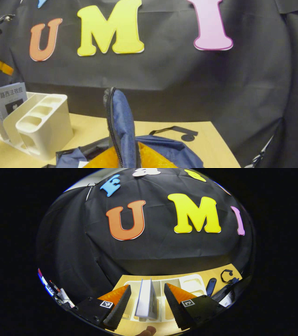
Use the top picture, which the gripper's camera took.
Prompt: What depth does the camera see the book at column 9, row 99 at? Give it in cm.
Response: 35.7 centimetres.

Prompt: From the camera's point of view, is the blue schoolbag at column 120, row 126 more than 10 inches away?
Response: No.

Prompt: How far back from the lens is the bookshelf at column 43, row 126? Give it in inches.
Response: 11.8 inches.

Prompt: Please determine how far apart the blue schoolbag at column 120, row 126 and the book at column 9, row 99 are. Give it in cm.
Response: 56.0 centimetres.

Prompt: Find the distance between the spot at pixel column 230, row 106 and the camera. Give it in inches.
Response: 22.9 inches.

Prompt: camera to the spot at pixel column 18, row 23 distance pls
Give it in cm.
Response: 73.9 centimetres.

